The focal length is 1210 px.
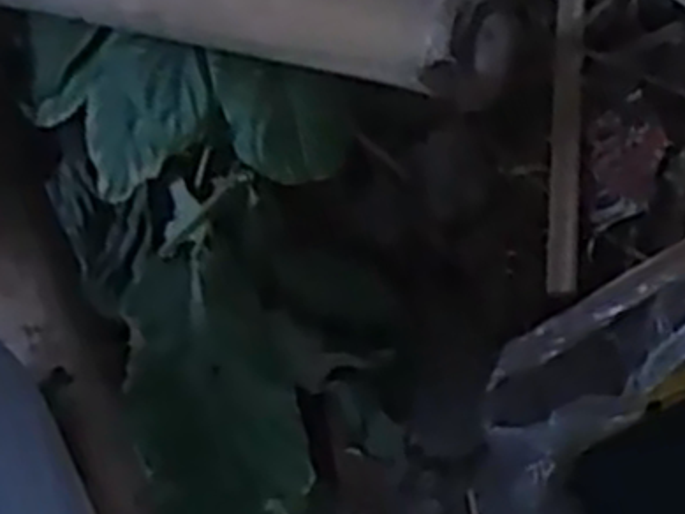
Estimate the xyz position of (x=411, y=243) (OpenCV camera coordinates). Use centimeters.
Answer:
(5.2, -1.0, 89.9)

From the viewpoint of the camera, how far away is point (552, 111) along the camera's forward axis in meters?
0.923

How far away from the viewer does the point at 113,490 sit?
695 millimetres

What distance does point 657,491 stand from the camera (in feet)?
2.451

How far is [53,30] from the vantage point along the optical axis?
0.801 m

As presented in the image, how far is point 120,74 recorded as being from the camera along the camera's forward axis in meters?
0.770

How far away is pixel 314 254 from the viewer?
80.4 centimetres

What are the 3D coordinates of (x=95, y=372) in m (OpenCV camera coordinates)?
(-0.133, 0.065, 0.713)

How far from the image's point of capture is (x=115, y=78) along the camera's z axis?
0.771 metres

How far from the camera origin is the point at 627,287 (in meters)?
0.823

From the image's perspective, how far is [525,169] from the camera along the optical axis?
0.898m

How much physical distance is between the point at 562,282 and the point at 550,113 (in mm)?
152

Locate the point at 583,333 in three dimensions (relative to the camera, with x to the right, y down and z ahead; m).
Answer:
(0.163, 0.052, 0.805)

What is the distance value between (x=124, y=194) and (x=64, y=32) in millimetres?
113
